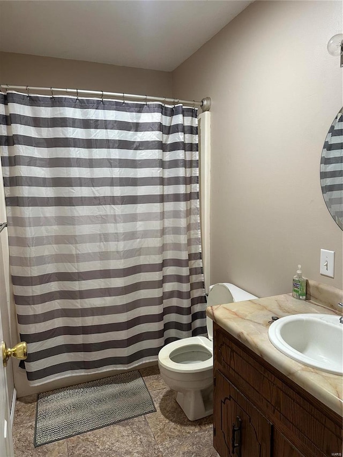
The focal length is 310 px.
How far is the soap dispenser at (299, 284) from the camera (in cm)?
155.0
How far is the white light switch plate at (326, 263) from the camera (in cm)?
143.8
